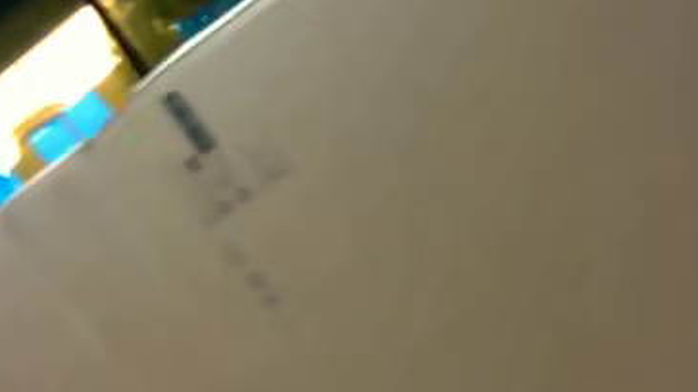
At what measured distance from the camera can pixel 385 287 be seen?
24.89 inches

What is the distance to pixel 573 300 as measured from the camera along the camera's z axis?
0.62 metres

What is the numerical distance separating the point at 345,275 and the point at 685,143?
1.136 ft

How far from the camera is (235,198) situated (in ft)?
2.08

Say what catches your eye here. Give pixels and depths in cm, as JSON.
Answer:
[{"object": "cardboard wall", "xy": [604, 196], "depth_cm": 60.0}]

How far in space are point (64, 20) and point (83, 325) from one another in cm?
231.9

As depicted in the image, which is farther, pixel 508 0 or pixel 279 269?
pixel 279 269

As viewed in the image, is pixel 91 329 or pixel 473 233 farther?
pixel 91 329

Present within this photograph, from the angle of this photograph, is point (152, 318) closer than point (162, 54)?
Yes

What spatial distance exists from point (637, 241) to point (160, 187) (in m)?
0.48

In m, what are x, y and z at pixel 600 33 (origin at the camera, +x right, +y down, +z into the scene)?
(0.228, -0.146, 0.577)

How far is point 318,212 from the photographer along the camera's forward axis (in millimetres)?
627

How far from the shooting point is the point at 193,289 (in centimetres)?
65.2

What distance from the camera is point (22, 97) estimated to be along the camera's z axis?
271.2 cm

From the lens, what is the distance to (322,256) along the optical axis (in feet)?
2.08

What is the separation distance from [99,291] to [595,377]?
53.1cm

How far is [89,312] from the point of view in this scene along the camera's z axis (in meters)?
0.67

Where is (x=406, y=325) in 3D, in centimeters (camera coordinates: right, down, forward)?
(6.0, 13.4, 63.6)
